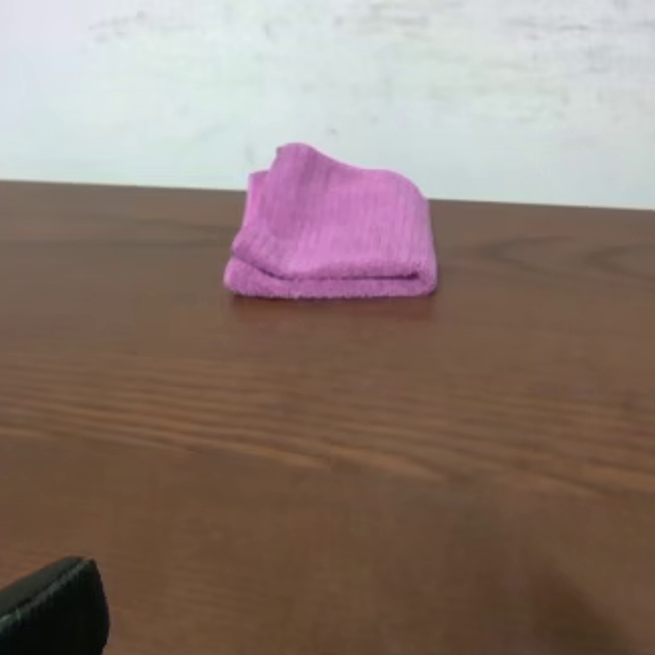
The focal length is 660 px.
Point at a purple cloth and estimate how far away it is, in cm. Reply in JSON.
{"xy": [335, 234], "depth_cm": 48.4}
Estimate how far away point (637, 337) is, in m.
0.428
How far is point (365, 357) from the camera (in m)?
0.415
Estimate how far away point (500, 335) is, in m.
0.431
